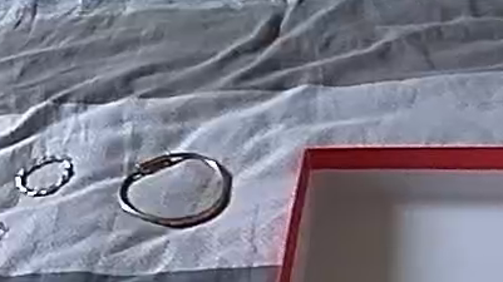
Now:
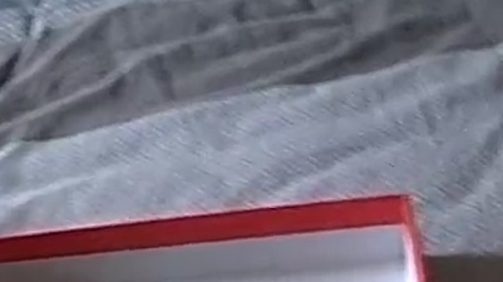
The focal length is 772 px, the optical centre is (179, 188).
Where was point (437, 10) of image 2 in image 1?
out of view
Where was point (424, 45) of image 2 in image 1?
out of view
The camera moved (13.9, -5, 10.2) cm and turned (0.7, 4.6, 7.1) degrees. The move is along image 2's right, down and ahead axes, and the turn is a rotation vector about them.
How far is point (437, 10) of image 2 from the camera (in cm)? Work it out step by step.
Match in image 1: out of view, so can't triangulate
Depth by eye ~ 47.4 cm
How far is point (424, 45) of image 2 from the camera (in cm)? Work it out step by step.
Match in image 1: out of view, so can't triangulate
Depth by eye ~ 44.3 cm
